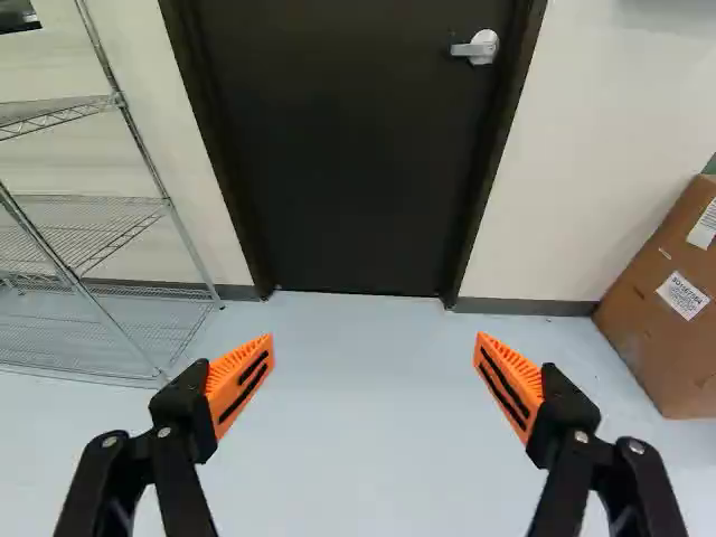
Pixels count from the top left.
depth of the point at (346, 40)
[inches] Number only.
29.8
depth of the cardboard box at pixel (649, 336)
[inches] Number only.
38.4
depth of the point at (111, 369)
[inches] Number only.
39.2
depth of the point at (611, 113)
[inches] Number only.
30.7
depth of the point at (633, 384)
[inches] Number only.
39.6
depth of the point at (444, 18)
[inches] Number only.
28.0
